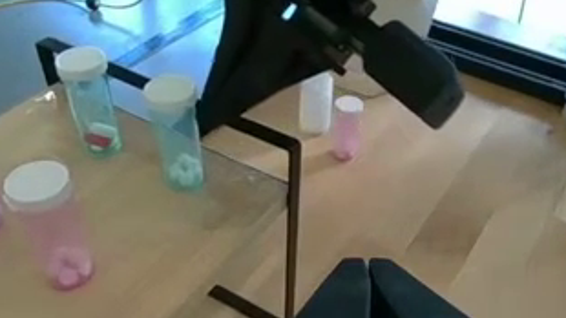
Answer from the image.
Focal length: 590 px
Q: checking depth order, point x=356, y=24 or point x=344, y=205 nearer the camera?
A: Point x=356, y=24
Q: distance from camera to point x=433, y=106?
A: 26.0 centimeters
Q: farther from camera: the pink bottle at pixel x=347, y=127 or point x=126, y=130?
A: The pink bottle at pixel x=347, y=127
